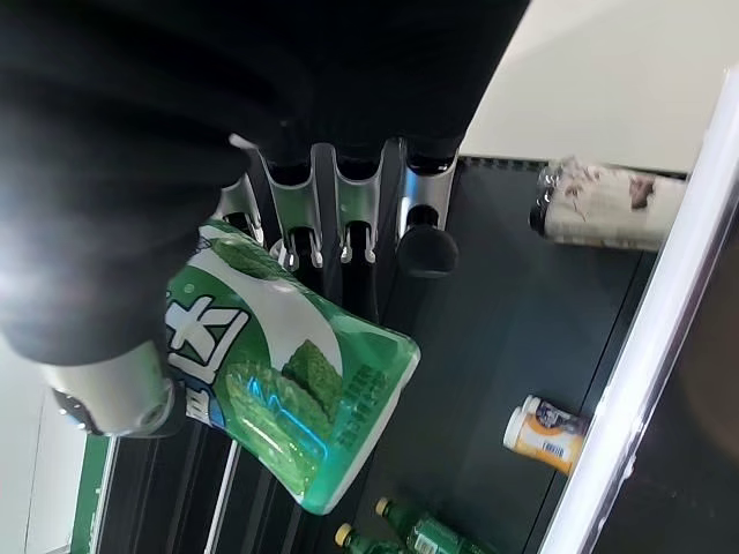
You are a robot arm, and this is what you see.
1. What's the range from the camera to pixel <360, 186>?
12.5 cm
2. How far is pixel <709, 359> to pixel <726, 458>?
5.6 cm
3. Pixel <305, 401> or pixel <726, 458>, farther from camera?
pixel <726, 458>
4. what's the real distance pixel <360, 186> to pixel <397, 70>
6.4 cm
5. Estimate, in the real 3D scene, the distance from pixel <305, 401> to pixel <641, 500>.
24.2 cm
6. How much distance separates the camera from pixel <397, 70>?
6.2 cm
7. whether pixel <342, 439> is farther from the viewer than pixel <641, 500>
nope
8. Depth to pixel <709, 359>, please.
19.4 cm
